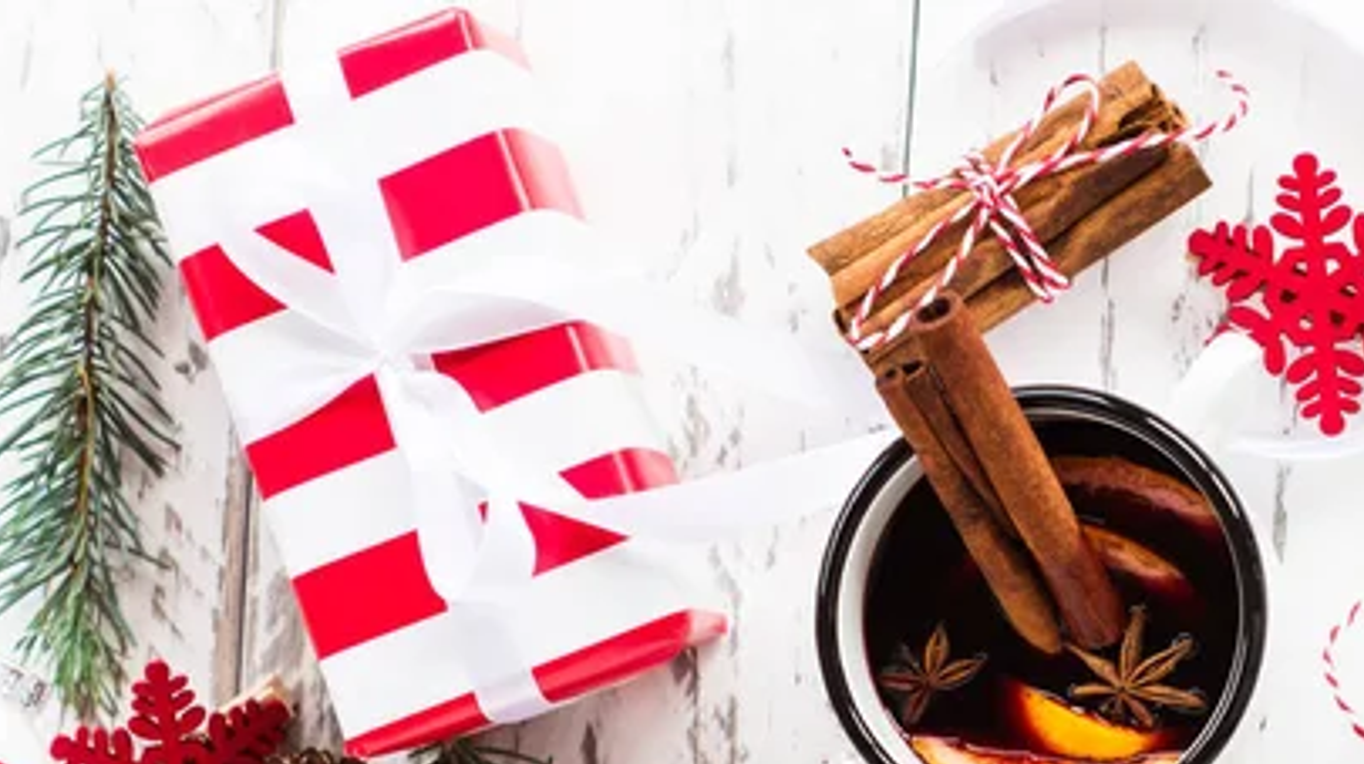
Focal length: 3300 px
[request] I want to know how far the twine tied around cinnamon sticks is from the camera. Use centimetres.
[reply] 67.0
[request] Depth to the red felt snowflake @ (1325, 291), please. Use centimetres.
[reply] 68.2
[request] Let me know the depth of the red and white baker's twine @ (1001, 200). Use centimetres.
[reply] 66.7
[request] The white ribbon: less than 28 cm from camera? Reply YES or NO.
[reply] NO
[request] In this image, is the spot at (75, 513) over 100 cm away from the camera? Reply YES or NO.
[reply] NO
[request] How far is the red and white baker's twine @ (1001, 200) to the red felt snowflake @ (1325, 291)? Use centimetres.
[reply] 7.1
